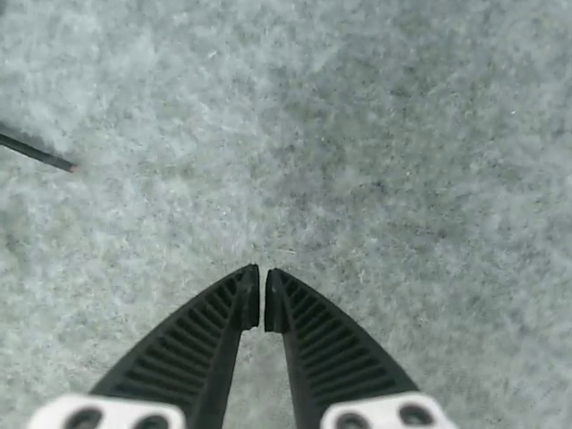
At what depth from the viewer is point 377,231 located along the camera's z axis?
0.516 feet

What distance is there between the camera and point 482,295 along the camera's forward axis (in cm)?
16.1

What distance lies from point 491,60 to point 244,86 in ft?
0.294

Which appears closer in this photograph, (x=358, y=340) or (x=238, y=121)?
(x=358, y=340)

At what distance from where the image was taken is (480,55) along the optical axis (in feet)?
0.478

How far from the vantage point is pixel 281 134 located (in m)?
0.151

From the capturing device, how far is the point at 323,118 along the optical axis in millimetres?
150

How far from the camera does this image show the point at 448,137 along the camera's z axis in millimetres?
151

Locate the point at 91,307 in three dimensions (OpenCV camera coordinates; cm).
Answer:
(-8.3, 3.8, 16.5)

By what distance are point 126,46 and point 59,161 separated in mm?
50

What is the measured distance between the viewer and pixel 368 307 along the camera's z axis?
16.3cm

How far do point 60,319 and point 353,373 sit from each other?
135 millimetres

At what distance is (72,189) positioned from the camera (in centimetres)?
15.7

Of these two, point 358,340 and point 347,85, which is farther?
point 347,85

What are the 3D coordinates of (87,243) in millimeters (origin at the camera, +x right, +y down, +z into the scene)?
(-83, 11, 161)

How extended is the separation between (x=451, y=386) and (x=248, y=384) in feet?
0.277

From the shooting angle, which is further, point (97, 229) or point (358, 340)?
point (97, 229)

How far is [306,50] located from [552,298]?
13.6 centimetres

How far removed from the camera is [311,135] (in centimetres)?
15.1

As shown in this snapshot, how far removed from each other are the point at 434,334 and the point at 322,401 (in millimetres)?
98

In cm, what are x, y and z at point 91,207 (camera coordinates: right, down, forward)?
(-8.0, -0.3, 15.8)
